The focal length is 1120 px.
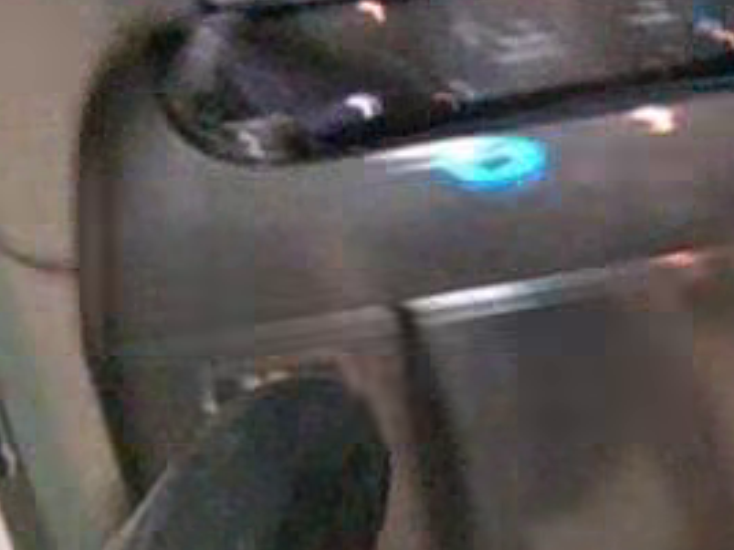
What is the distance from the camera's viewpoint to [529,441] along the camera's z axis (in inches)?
14.76

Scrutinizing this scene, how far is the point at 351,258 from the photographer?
14.17 inches

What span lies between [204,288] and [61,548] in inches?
3.96

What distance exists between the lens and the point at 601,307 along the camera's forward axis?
14.40 inches

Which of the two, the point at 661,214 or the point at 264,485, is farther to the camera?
the point at 661,214

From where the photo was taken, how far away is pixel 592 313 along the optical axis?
1.200 ft

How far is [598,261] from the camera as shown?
0.36 meters

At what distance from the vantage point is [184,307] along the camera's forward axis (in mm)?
364

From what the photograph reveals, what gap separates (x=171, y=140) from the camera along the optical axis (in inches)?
14.51

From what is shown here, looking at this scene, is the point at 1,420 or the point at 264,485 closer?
the point at 264,485

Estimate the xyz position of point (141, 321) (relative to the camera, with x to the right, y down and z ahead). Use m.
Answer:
(-0.071, 0.015, 0.367)

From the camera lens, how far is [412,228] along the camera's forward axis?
14.11 inches

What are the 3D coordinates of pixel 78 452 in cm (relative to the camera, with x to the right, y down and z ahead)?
(-9.6, 6.0, 38.7)

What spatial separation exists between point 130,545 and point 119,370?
0.30 meters

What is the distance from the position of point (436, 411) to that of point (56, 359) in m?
0.13

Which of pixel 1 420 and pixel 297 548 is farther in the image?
pixel 1 420

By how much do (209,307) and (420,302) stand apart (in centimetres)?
6.7

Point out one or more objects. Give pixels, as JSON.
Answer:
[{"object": "blue light", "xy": [494, 160]}]
